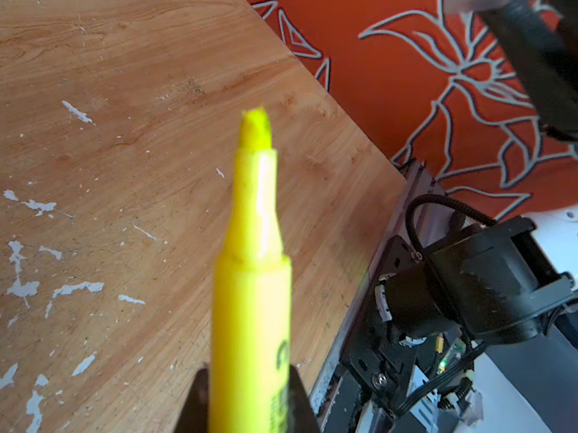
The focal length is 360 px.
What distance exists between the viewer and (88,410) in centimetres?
20.5

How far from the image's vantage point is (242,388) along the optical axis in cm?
6.5

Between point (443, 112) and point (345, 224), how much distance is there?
0.953ft

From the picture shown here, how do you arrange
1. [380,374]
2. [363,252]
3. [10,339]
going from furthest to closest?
[363,252] → [380,374] → [10,339]

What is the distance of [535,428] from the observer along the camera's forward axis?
0.481 meters

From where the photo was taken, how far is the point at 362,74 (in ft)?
2.030

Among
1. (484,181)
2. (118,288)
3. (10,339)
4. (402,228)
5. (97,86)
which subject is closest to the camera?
(10,339)

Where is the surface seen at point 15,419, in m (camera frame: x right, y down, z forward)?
(-0.147, 0.102, 0.182)

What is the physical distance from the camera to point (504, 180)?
2.031 feet

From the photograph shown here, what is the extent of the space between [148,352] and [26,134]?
17.7 centimetres

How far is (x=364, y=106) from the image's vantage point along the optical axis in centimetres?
64.5

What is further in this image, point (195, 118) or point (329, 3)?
point (329, 3)

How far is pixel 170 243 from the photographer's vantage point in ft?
0.929

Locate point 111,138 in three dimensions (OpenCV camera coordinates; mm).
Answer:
(-154, -63, 288)

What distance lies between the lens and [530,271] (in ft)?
1.023

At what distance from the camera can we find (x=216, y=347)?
2.61 inches

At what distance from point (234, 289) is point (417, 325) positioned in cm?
34.8

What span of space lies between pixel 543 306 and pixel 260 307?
308 mm

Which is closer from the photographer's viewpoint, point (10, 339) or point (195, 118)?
point (10, 339)

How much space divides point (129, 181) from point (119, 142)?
3.8 centimetres

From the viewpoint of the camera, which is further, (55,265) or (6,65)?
(6,65)

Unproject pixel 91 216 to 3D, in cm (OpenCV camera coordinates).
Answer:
(-14.8, 0.0, 25.1)

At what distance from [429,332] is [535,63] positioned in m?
0.303
